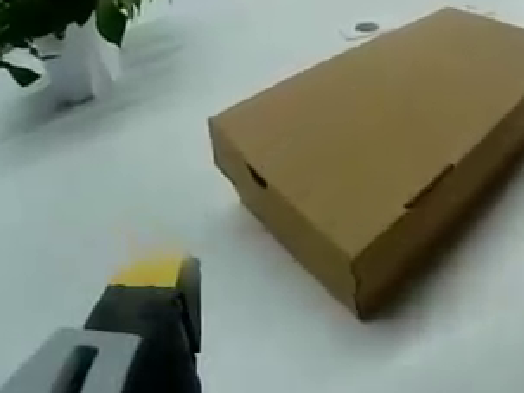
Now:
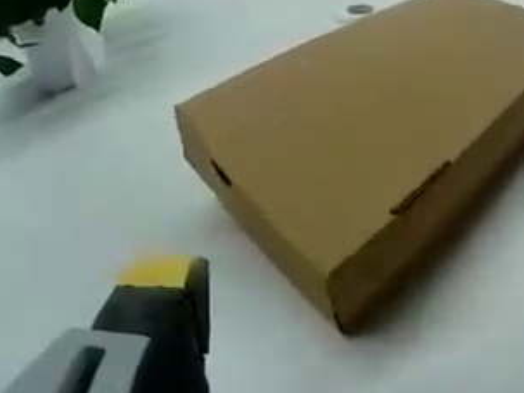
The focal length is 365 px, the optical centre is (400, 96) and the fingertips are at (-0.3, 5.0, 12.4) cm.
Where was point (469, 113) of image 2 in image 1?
[469, 123]
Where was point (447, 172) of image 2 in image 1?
[450, 174]
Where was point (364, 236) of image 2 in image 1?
[380, 227]
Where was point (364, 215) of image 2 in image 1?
[381, 208]
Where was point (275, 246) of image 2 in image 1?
[298, 243]
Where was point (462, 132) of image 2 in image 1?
[463, 140]
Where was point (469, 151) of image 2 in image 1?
[469, 156]
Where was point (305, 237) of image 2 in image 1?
[334, 227]
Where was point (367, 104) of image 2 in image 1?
[381, 117]
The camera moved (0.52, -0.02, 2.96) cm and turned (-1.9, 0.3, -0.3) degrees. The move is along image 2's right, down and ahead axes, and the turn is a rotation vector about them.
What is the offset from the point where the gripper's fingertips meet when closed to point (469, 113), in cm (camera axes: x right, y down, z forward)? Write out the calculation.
In image 1: (469, 123)
Lens distortion: small
Without the rotation = (469, 123) rotated by (1.9, -0.3, 0.3) degrees = (467, 111)
Disparity in x = 467 − 469 = -2 px, too small to triangulate
Depth by eye ≈ 20.6 cm
Right of the camera = (x − centre x) × depth ÷ focal length = (469 − 400) × 20.6 ÷ 365 = 3.9 cm
Down from the camera = (y − centre y) × depth ÷ focal length = (113 − 96) × 20.6 ÷ 365 = 1.0 cm
Offset = (right, down, depth) − fingertips = (3.9, 1.0, 20.6) − (-0.3, 5.0, 12.4) = (4.2, -4.0, 8.2) cm
Between the fingers? no
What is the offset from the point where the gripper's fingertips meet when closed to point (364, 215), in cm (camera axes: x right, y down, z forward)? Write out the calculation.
In image 1: (381, 208)
Lens distortion: small
Without the rotation = (381, 208) rotated by (1.9, -0.3, 0.3) degrees = (379, 195)
Disparity in y = 195 − 215 = -20 px
Pixels from centre = 195 − 96 = 99 px
Depth = (focal length × move down − pixels from centre × move ahead) ÷ disparity = (365 × (-0.02) − 99 × 2.96) ÷ (-20) = (-7.3 − 293.04) ÷ (-20) = -300.34 ÷ (-20) = 15.0 cm
Right of the camera ≈ -1.6 cm
Down from the camera ≈ 5.1 cm
Offset = (right, down, depth) − fingertips = (-1.6, 5.1, 15.0) − (-0.3, 5.0, 12.4) = (-1.3, 0.1, 2.6) cm
Between the fingers? no
